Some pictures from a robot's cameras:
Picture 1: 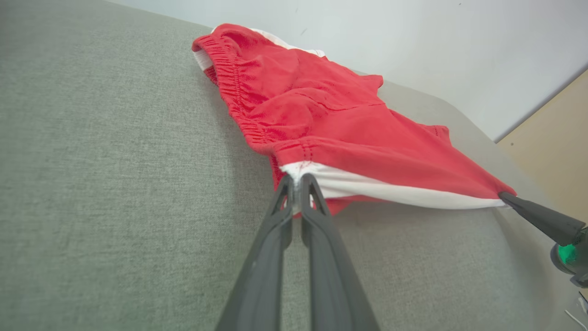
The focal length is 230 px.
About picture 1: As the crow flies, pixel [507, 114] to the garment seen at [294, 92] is 131 centimetres.
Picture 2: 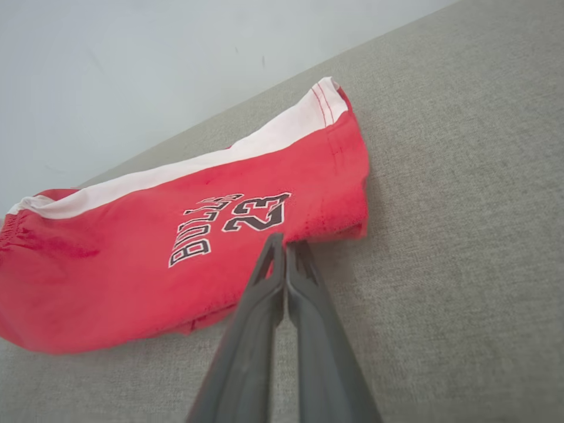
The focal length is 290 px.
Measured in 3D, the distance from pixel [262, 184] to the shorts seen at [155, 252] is 8 centimetres.
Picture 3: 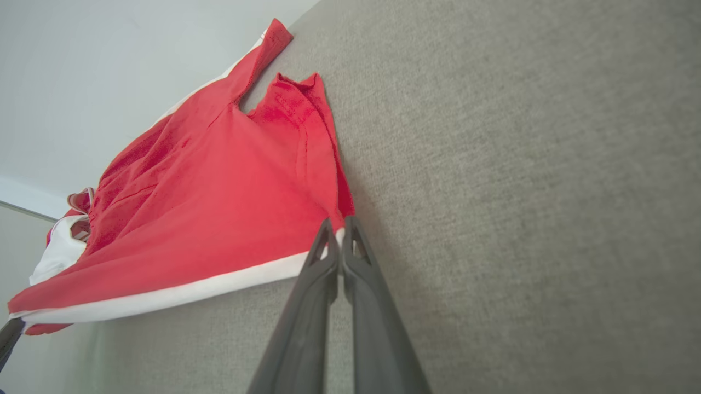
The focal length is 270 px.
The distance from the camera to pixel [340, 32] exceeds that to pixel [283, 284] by 7 centimetres.
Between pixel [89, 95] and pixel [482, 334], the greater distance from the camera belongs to pixel [89, 95].
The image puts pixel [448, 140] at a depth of 11 centimetres.
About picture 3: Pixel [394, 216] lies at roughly 11 centimetres from the camera.
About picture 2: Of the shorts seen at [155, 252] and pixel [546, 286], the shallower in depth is pixel [546, 286].
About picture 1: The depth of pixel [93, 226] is 11 centimetres.
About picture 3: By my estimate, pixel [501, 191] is 9 centimetres from the camera.
